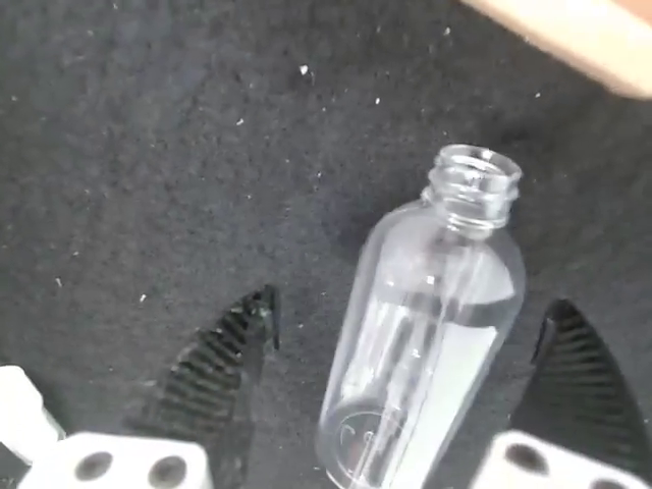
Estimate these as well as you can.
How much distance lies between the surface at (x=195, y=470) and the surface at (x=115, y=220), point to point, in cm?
8.8
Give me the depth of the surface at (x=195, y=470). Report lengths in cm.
7.5
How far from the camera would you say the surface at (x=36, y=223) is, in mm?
143
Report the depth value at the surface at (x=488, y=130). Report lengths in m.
0.118
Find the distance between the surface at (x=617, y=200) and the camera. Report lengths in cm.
12.5
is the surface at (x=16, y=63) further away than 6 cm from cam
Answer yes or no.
yes
